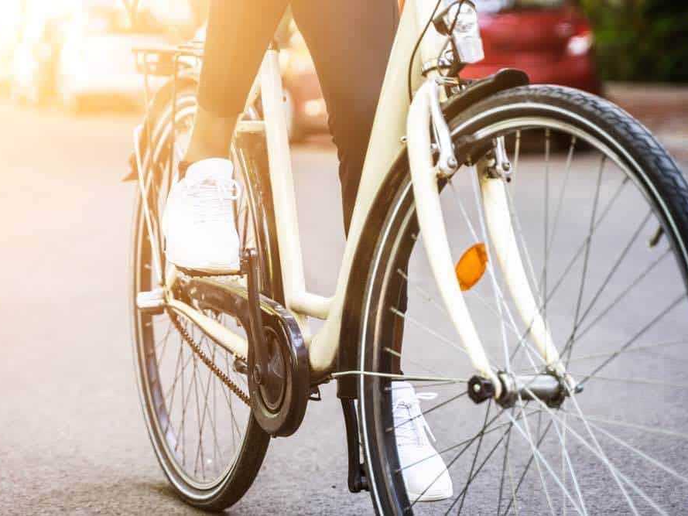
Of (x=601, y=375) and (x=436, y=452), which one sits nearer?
(x=436, y=452)

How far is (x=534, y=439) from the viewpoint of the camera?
3532mm

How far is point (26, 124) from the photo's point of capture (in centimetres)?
1768

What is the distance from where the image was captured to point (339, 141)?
261cm

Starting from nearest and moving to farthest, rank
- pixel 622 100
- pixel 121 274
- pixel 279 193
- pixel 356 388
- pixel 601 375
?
pixel 356 388
pixel 279 193
pixel 601 375
pixel 121 274
pixel 622 100

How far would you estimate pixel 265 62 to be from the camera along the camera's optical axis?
2767 millimetres

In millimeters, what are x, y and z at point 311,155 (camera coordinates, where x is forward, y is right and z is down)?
(12593, -331, -1048)

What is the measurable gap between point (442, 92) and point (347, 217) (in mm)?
600

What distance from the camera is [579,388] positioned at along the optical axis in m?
1.90

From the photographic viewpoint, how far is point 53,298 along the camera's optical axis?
6029mm

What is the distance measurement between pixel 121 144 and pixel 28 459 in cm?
1079

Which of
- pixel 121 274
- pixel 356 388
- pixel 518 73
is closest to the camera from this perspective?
pixel 518 73

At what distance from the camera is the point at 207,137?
2.85m

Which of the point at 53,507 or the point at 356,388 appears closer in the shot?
the point at 356,388

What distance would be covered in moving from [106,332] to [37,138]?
1038 cm

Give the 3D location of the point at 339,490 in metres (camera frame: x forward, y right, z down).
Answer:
(3.22, -0.01, 0.61)

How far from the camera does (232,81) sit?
2.71 m

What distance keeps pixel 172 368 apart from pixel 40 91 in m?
18.7

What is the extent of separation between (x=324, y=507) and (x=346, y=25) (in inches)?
48.8

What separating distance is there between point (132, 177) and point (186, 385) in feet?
2.08

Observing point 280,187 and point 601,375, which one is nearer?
point 280,187

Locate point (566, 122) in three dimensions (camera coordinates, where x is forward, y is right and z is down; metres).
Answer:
(1.76, 0.32, -0.19)

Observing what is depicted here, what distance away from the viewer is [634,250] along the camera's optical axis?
22.3 ft
